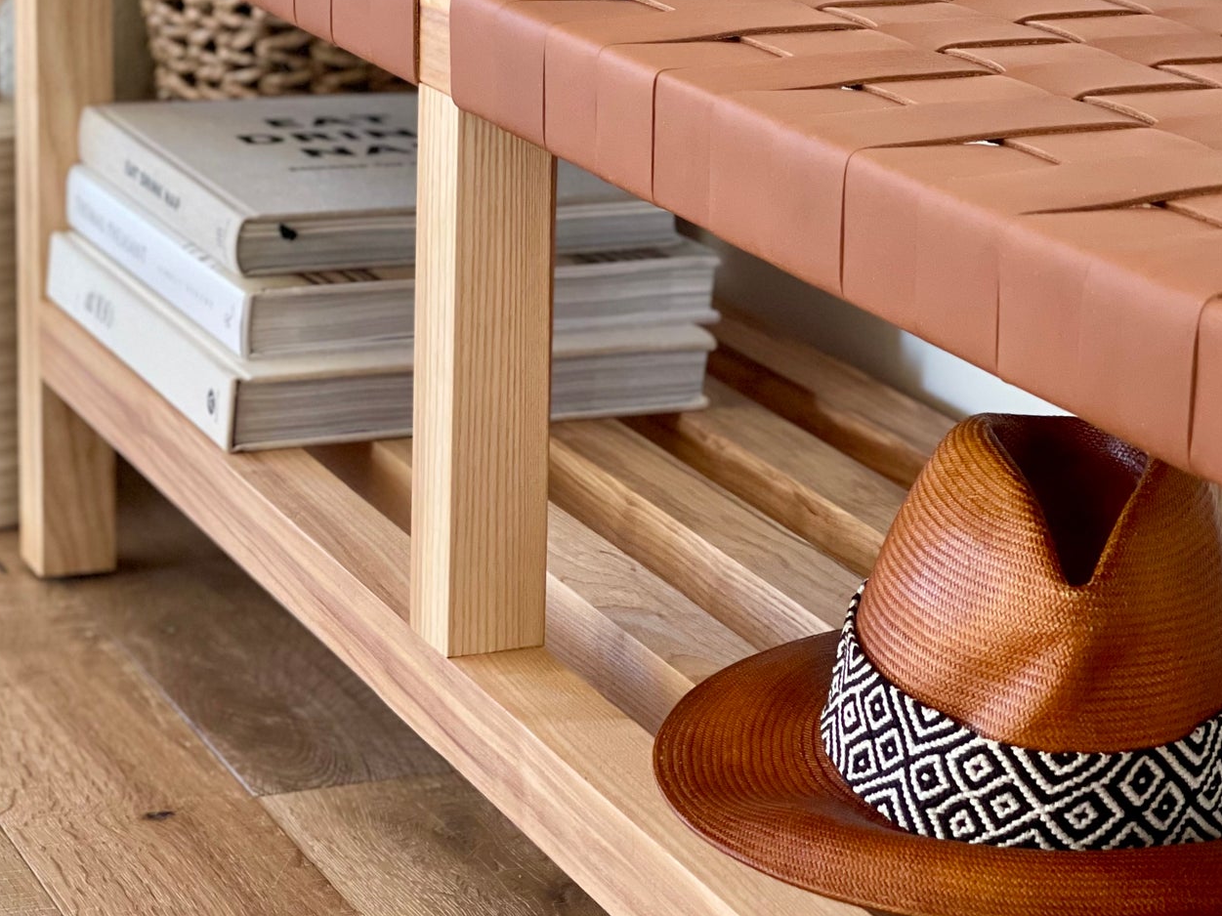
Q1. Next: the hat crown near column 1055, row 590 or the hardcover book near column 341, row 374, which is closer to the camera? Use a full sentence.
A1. For the hat crown near column 1055, row 590 versus the hardcover book near column 341, row 374, closer to the camera is the hat crown.

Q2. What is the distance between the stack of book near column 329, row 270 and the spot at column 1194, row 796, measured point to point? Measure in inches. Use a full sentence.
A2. A straight line from the stack of book near column 329, row 270 to the spot at column 1194, row 796 would be 22.3 in long.

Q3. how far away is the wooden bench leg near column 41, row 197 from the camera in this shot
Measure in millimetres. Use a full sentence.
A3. The distance from the camera to the wooden bench leg near column 41, row 197 is 1763 mm.

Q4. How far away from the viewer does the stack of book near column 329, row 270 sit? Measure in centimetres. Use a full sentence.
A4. Measured from the camera, the stack of book near column 329, row 270 is 158.6 cm away.

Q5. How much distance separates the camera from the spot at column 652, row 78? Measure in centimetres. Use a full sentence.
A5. From the lens, the spot at column 652, row 78 is about 116.4 cm away.

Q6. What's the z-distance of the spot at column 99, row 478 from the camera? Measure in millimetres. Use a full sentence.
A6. The depth of the spot at column 99, row 478 is 1830 mm.

